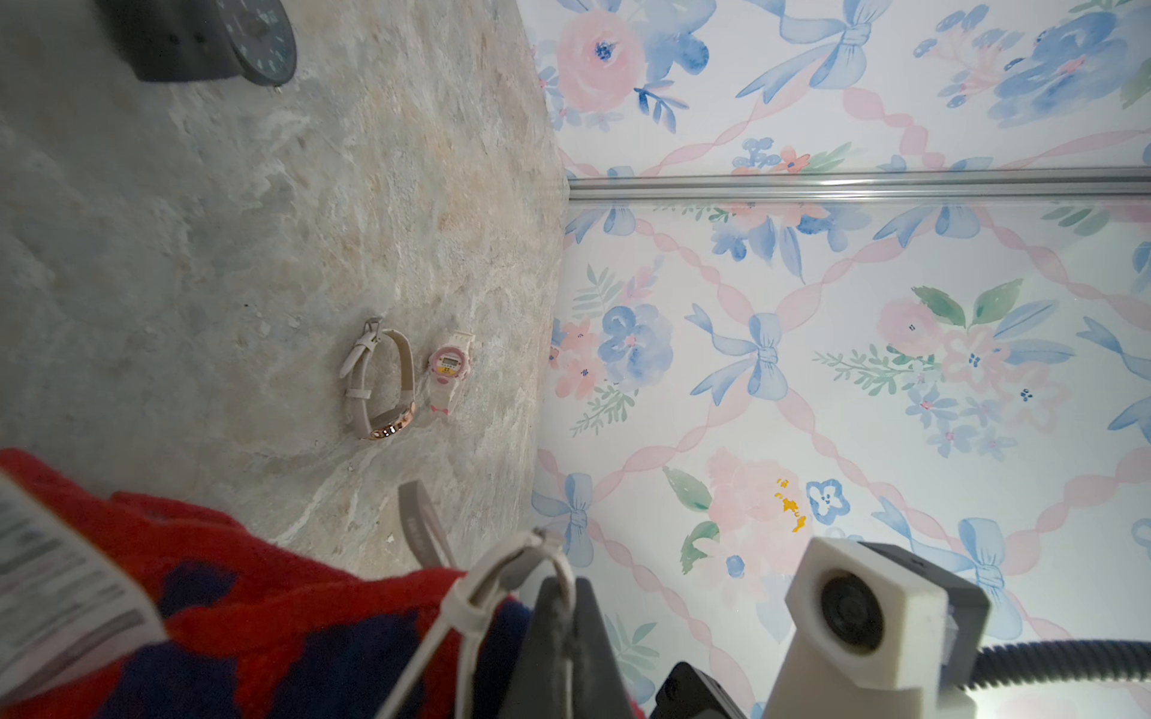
Prompt: Verify: width of the cream-strapped watch at (373,428) > 3 inches? Return JSON.
Response: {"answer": false}

Prompt: What is the distance between the camera and the cream-strapped watch at (373,428) (inches)? Round it. Return JSON.
Response: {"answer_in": 10}

